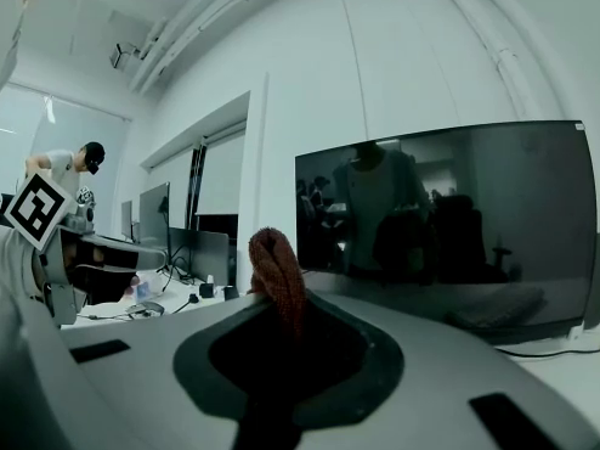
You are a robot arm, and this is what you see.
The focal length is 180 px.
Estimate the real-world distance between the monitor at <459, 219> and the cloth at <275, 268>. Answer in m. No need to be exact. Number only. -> 0.31
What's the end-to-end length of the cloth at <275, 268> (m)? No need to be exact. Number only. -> 0.05
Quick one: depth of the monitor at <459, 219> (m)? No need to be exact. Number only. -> 0.24
